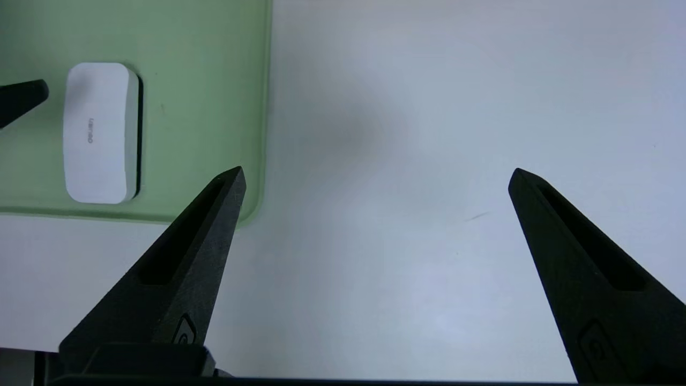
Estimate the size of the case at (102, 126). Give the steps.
Actual span ≈ 12.9 cm
Endpoints: (99, 203), (105, 63)
Span in pixels = √((105 - 99)² + (203 - 63)²) = 140 px
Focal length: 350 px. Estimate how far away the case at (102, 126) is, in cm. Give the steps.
Distance = focal length · actual span / span in pixels = 350 · 12.9 / 140 = 32.2 cm
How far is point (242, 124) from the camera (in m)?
0.332
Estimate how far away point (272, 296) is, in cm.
33.6
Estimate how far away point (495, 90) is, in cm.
31.5
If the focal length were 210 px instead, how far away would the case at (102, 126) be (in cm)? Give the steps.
Distance = focal length · actual span / span in pixels = 210 · 12.9 / 140 = 19.4 cm
